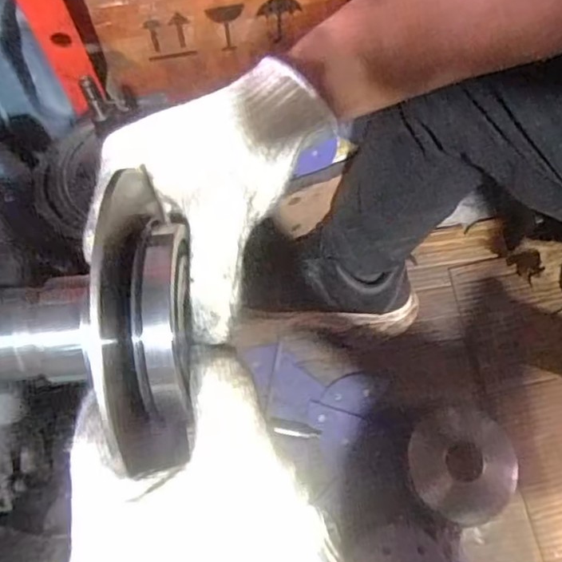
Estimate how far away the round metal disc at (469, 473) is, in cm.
74.2
